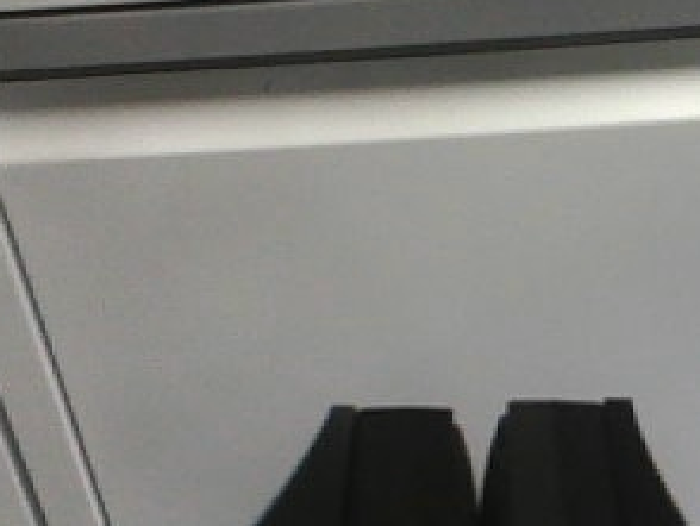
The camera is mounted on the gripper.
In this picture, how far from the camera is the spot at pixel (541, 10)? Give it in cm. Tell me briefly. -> Looks like 30.2 cm.
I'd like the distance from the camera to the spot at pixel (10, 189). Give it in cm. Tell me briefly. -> Estimated at 35.4 cm.
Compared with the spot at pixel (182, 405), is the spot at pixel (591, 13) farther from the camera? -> no
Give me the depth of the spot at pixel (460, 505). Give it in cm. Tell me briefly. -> Roughly 9.9 cm from the viewpoint.
